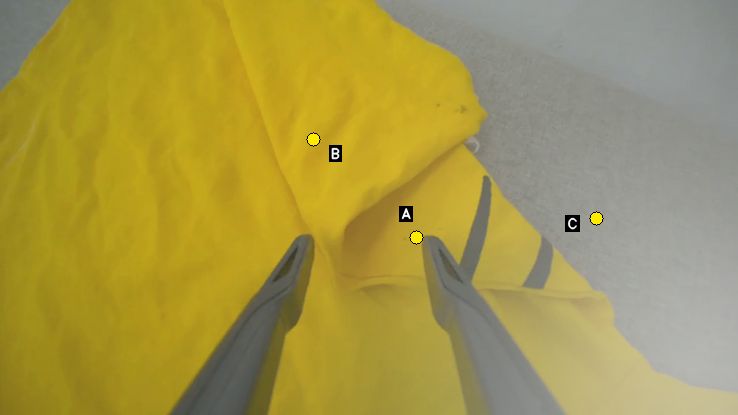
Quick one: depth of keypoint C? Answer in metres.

~0.145 m.

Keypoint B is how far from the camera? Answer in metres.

~0.132 m.

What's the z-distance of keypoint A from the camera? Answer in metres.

~0.126 m.

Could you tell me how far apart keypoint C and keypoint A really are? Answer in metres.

~0.099 m.

